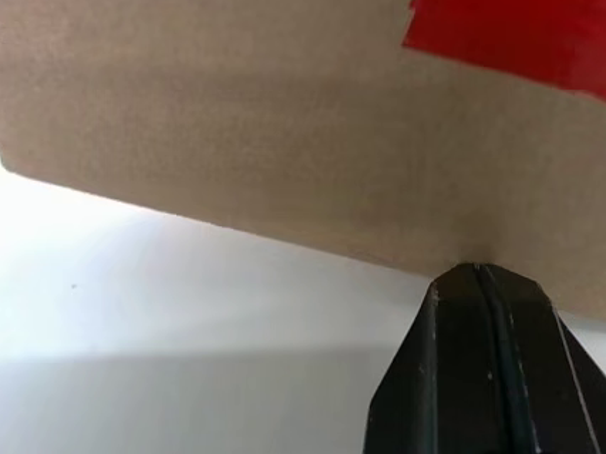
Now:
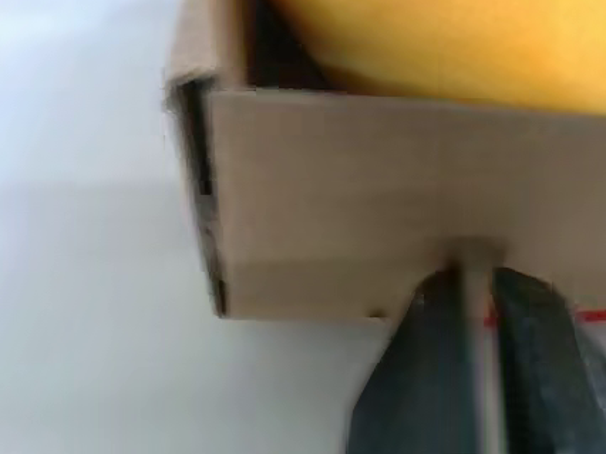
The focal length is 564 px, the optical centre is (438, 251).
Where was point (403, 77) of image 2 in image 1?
out of view
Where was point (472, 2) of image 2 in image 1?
out of view
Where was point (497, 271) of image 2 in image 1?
on the gripper
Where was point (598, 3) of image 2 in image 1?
out of view
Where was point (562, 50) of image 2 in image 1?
out of view
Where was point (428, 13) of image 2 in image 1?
out of view
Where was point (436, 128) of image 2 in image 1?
moved
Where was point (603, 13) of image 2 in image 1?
out of view
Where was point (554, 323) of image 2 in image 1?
on the gripper
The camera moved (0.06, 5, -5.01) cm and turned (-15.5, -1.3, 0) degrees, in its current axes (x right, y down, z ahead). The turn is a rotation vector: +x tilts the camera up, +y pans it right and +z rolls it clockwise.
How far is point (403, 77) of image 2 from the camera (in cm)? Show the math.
Match in image 1: out of view, so can't triangulate
Depth ≈ 8.4 cm
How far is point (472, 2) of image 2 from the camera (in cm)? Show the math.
Match in image 1: out of view, so can't triangulate
Depth ≈ 7.6 cm
